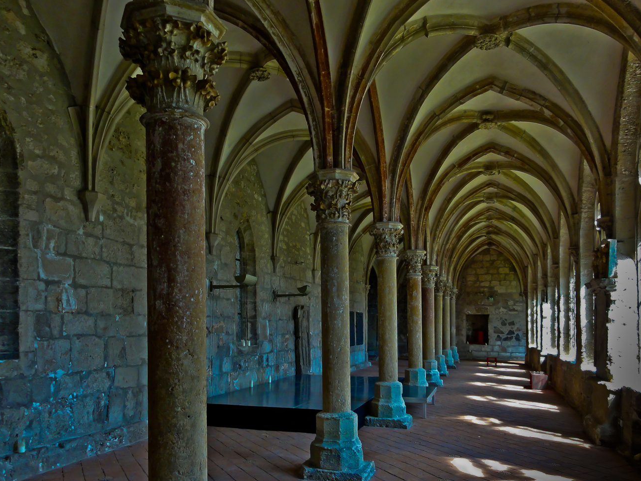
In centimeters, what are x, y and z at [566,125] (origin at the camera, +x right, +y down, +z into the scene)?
(434, -204, 951)

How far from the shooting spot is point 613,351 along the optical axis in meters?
8.12

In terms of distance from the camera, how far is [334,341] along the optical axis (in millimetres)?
6251

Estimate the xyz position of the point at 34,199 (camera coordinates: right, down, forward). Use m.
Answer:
(-3.31, -0.48, 6.11)

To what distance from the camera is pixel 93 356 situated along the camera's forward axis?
268 inches

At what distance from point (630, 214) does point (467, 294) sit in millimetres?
22661

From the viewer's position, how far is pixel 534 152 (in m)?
12.3

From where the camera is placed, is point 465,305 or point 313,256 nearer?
point 313,256

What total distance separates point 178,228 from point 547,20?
6.37m

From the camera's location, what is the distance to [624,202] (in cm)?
802

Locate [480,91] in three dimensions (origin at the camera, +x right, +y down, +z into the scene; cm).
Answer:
(293, -273, 982)

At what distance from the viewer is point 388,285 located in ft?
29.2

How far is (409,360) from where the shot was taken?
1223 cm

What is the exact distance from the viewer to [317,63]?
6.46 metres

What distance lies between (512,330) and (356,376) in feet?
52.9

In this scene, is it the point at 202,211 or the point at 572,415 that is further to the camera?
the point at 572,415

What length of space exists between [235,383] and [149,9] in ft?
29.7

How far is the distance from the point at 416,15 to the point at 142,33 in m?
5.07

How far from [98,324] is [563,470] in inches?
237

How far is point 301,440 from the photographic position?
7.74 meters

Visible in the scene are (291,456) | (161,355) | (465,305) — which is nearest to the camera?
(161,355)

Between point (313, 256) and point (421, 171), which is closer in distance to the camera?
point (421, 171)

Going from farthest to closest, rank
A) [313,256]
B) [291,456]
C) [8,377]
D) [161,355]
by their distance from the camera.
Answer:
[313,256] → [291,456] → [8,377] → [161,355]
